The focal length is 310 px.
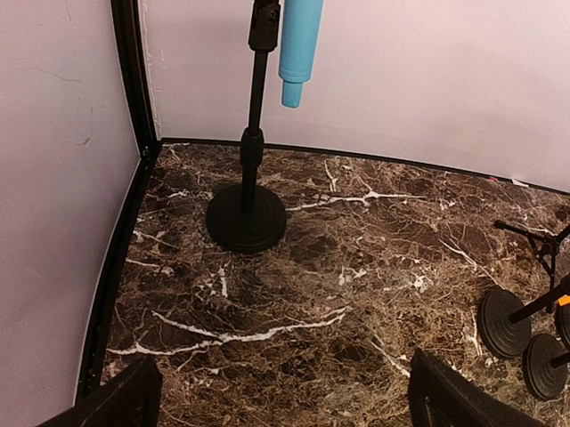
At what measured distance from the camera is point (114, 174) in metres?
0.416

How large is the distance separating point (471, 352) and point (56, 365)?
0.509 meters

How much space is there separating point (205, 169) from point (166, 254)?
158 mm

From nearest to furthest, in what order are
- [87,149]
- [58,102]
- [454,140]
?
[58,102], [87,149], [454,140]

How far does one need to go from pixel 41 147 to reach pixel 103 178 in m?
0.151

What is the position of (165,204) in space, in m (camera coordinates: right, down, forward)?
(-0.161, -0.015, 0.417)

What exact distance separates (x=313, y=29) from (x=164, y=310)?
0.330m

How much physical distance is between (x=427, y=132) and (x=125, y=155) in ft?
1.769

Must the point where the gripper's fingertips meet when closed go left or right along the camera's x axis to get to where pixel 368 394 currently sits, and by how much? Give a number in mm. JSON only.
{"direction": "right", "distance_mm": 99}

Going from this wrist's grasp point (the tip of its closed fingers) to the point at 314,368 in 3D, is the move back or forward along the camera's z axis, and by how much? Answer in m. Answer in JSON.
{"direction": "forward", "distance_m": 0.214}

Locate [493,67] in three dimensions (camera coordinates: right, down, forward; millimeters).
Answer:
(369, -252, 388)

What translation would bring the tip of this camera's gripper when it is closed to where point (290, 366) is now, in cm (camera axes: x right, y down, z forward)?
(1.2, 11.2, 21.4)

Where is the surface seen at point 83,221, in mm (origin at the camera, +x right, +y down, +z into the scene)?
(-242, 8, 328)

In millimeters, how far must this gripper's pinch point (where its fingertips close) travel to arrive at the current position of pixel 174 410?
250

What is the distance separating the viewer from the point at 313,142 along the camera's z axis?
21.43 inches

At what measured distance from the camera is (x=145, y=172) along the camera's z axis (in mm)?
466

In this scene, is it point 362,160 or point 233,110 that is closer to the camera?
point 233,110

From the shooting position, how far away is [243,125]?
517mm

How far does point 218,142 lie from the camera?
1.728 ft

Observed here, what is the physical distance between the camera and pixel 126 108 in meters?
0.433

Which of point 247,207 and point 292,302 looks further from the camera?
point 247,207

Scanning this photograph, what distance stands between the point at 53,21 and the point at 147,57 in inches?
8.09

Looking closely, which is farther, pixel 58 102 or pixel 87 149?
pixel 87 149

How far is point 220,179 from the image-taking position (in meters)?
0.457

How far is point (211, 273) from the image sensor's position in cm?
36.3

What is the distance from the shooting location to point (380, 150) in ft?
1.825

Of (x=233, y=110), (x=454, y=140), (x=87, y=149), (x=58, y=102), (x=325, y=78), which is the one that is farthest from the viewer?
(x=454, y=140)
